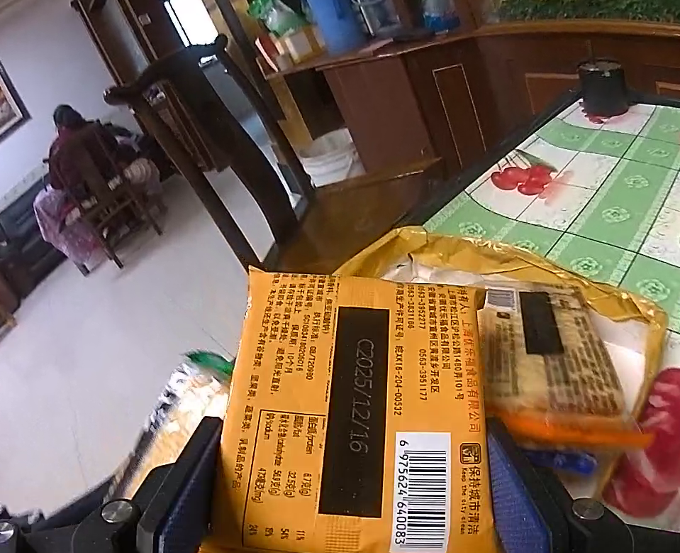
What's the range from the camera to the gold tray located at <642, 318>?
180 millimetres
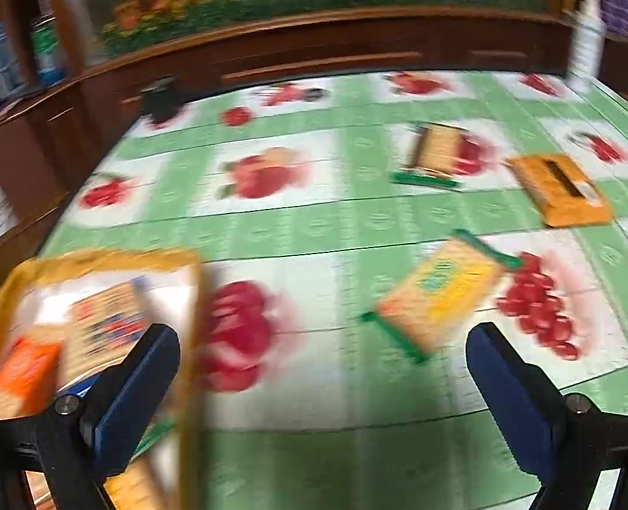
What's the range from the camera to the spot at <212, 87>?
1114 millimetres
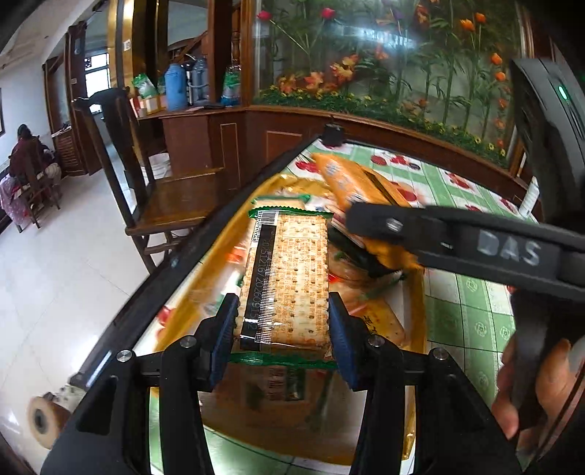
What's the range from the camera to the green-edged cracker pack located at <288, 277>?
116 millimetres
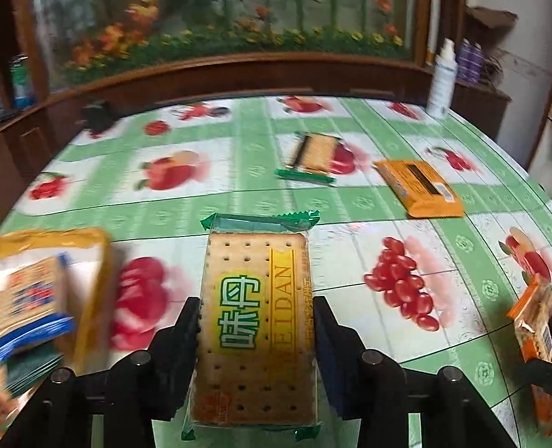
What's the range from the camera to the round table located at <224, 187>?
295 millimetres
